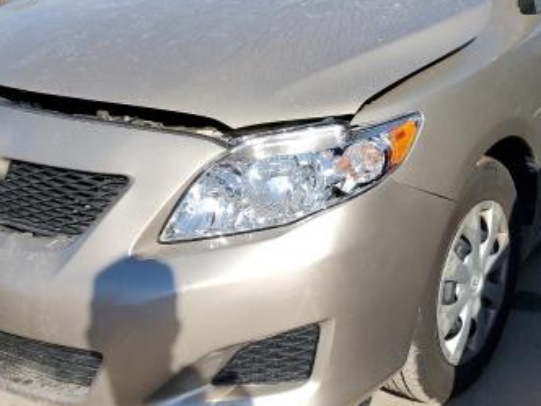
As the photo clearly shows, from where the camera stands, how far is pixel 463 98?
2.13m

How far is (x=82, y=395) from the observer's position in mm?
1977

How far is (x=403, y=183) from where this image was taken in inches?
76.4

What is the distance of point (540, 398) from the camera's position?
256 centimetres

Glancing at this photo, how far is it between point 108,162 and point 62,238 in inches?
8.7

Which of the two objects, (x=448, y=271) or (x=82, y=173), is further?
(x=448, y=271)

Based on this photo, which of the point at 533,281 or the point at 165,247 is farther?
the point at 533,281

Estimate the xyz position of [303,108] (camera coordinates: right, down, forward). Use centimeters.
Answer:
(8, -22, 189)

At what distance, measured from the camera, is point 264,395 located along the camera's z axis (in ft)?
6.33

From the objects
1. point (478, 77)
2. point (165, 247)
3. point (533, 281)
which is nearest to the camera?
point (165, 247)

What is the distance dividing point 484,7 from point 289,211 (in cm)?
96

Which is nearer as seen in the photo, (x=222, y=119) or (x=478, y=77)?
(x=222, y=119)

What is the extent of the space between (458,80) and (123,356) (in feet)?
3.54

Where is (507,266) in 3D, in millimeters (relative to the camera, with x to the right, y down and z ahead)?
(743, 198, 2617)

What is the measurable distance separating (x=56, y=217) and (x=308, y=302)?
2.09ft

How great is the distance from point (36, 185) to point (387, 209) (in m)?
0.84

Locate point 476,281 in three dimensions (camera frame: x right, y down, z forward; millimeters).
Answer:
(610, 230, 2473)

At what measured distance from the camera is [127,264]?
1839 mm

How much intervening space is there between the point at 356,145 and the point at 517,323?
55.7 inches

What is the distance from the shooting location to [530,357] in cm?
278

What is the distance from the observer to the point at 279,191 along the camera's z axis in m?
1.86

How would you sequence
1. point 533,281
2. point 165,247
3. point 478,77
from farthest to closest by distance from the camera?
point 533,281
point 478,77
point 165,247

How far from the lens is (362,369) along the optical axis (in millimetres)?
1983
